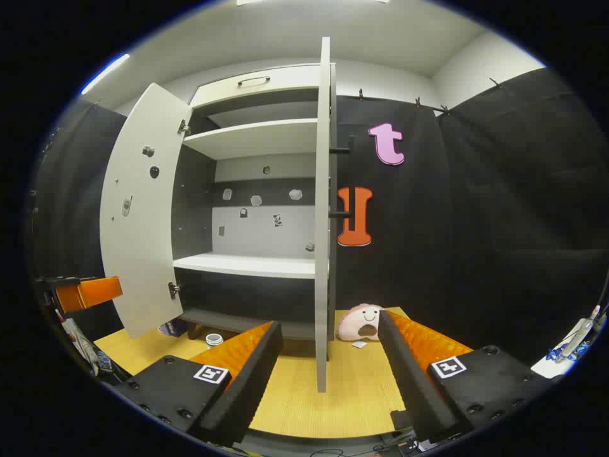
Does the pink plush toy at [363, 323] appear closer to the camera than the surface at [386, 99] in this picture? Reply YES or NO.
YES
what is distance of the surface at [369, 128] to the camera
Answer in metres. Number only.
0.901
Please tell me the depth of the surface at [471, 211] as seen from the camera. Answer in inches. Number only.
29.9
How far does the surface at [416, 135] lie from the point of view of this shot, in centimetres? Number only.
87.9
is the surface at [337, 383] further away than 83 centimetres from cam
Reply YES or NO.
NO
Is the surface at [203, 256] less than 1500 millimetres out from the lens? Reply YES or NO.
YES
